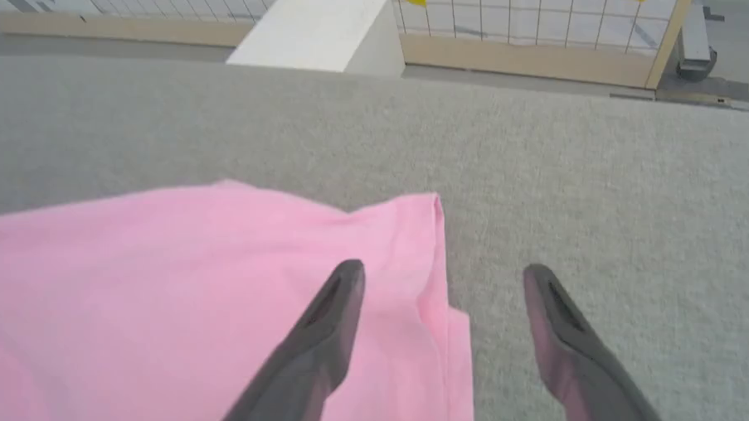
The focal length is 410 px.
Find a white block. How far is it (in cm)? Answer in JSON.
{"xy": [321, 31], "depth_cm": 67.9}
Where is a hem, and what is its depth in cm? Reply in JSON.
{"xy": [440, 270], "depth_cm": 17.1}
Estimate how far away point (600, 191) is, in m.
0.195
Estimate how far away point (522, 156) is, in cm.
21.3
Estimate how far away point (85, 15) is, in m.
0.979
